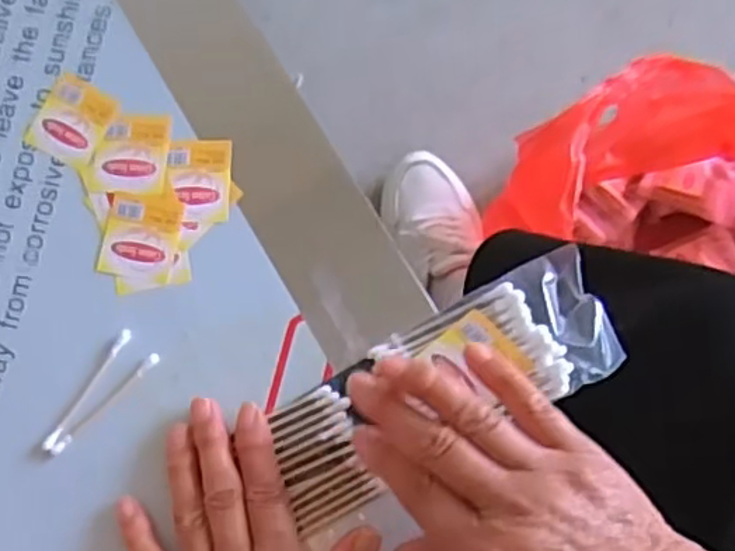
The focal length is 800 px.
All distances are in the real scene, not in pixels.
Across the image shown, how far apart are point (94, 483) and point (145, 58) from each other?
0.225 metres

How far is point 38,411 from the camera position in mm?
384

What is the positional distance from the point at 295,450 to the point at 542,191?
409 mm

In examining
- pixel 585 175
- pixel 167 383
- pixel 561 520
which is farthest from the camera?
pixel 585 175

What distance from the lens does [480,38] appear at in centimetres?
92.1

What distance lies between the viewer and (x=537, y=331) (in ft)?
1.242

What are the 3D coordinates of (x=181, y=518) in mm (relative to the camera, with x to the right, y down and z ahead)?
(-87, 114, 354)

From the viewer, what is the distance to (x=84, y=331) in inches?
15.55

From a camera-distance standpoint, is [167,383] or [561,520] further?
[167,383]

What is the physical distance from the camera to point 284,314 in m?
0.398

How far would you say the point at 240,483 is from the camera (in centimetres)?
36.1

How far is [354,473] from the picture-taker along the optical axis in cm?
37.4

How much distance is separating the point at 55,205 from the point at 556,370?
264 mm

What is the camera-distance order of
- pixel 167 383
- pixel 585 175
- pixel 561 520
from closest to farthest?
pixel 561 520, pixel 167 383, pixel 585 175

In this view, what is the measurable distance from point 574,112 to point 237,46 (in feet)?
1.174

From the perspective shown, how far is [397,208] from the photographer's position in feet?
2.747

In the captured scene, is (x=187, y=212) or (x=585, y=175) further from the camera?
(x=585, y=175)

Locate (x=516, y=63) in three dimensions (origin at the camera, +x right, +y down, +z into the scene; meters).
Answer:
(0.147, -0.213, 0.916)

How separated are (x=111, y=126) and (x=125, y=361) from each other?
0.125m

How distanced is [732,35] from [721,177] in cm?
18.9

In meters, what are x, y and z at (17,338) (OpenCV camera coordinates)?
(-0.184, 0.033, 0.396)

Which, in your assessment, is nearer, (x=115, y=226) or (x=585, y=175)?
(x=115, y=226)

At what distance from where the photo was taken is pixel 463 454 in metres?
0.327
